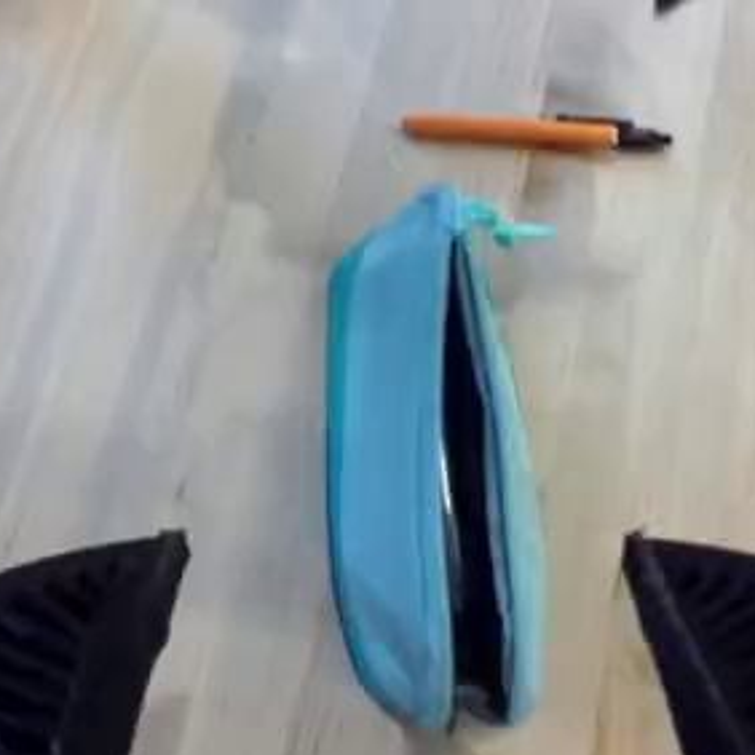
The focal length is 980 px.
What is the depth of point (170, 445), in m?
0.444
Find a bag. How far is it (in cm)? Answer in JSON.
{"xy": [435, 539], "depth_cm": 37.4}
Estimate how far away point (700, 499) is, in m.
0.487
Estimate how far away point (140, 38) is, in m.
0.485
